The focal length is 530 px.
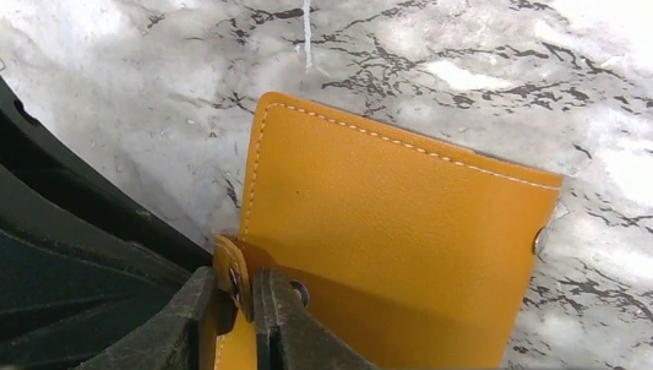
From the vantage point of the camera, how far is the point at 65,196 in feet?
0.46

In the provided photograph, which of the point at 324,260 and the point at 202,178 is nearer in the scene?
the point at 324,260

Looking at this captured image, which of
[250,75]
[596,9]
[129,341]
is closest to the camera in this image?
[129,341]

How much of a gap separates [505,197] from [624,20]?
46mm

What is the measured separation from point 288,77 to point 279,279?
0.06 metres

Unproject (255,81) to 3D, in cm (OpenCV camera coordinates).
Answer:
(-2.2, -3.2, 16.4)

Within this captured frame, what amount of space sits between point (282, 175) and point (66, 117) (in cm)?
10.6

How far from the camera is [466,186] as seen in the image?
12.7cm

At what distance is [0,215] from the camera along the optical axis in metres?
0.10

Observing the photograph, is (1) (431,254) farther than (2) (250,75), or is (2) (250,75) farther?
(2) (250,75)

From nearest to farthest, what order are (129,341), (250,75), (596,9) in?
(129,341), (596,9), (250,75)

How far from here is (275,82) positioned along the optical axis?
16.1 centimetres

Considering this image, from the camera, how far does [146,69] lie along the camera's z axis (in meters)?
0.18

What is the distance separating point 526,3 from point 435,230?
5.8 cm

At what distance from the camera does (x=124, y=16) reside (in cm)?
18.0

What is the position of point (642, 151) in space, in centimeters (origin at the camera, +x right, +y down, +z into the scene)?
(7.0, -0.7, 12.8)

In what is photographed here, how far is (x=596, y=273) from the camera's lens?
135mm

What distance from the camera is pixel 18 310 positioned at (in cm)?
12.2

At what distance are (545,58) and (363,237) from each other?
0.06 metres

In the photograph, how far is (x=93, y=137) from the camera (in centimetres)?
19.4

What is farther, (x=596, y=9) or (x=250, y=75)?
(x=250, y=75)

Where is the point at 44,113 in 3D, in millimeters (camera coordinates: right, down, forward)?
(-113, -29, 202)

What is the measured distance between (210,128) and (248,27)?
0.112ft
